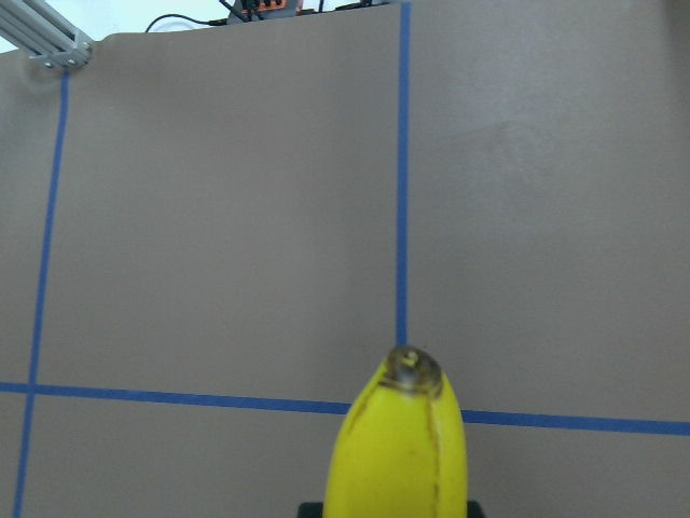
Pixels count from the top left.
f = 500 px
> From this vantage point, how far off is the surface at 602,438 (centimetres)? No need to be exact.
Looks like 39 centimetres.
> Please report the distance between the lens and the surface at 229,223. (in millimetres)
About 519 millimetres from the camera.
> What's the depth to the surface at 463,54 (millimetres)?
481 millimetres from the camera.
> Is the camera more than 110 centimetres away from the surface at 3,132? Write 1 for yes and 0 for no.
0
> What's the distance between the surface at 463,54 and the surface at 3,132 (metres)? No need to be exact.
Best guess: 0.57 metres.
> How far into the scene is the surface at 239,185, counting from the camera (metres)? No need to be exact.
About 0.52 metres from the camera.
